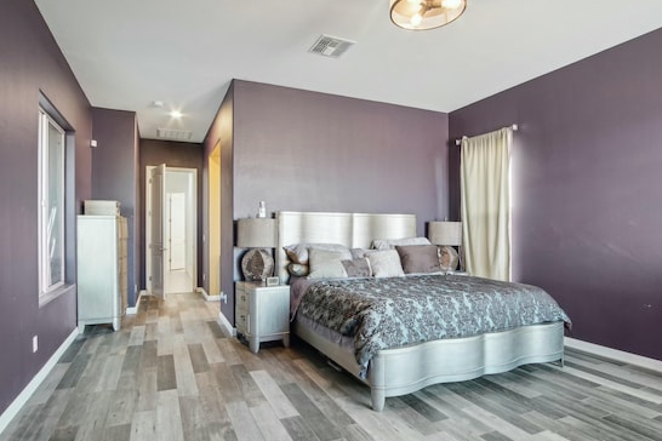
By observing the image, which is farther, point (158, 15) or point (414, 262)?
point (414, 262)

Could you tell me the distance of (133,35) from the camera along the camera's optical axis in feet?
11.1

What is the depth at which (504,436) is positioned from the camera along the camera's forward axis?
7.71ft

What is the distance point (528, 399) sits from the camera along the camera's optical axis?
2854 millimetres

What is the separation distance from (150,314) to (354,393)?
378 cm

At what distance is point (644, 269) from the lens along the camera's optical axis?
11.5 ft

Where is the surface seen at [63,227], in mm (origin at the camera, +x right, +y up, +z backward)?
(-2854, -69, -4294)

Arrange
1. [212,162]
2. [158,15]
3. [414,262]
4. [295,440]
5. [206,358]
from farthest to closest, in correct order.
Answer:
1. [212,162]
2. [414,262]
3. [206,358]
4. [158,15]
5. [295,440]

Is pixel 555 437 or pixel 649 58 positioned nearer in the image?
pixel 555 437

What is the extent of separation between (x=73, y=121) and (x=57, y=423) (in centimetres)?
309

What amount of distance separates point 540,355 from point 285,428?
86.3 inches

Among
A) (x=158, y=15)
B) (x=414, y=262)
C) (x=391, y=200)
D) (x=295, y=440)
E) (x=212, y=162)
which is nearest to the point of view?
(x=295, y=440)

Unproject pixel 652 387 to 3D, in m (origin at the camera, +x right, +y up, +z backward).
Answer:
(2.44, -1.26, -3.08)

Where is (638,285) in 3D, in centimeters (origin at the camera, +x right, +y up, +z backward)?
(269, -57, -355)

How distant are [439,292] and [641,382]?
1718mm

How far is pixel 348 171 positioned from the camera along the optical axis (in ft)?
16.6

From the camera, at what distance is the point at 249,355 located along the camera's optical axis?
12.5 feet

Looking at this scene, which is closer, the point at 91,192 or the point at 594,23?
the point at 594,23

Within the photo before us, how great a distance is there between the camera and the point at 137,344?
4149mm

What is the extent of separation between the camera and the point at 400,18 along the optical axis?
267cm

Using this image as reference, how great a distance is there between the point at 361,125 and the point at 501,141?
1.70 meters

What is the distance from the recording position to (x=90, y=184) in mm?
5292

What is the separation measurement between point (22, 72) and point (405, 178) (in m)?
4.17
